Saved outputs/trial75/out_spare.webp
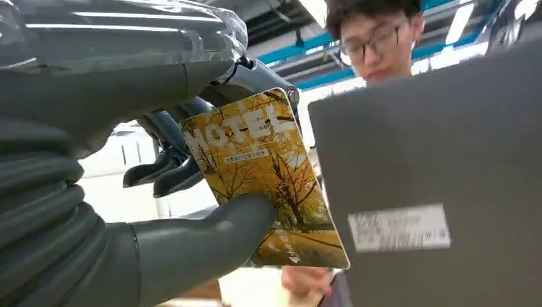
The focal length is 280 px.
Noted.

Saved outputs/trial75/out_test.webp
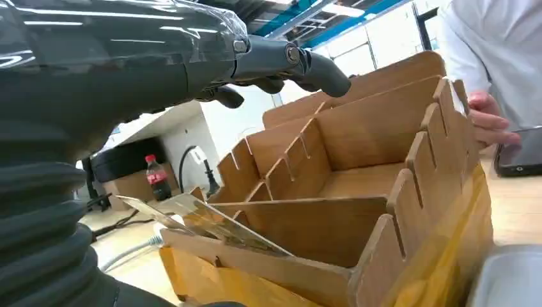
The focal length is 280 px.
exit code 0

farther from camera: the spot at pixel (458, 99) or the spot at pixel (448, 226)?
spot at pixel (458, 99)
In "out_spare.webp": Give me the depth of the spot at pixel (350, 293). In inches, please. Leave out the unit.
9.5
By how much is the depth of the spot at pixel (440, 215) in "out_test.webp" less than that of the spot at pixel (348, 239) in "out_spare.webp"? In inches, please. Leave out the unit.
3.9
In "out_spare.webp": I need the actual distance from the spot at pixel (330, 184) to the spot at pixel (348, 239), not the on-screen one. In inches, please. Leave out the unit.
2.0
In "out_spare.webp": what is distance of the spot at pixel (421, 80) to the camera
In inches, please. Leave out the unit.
7.5
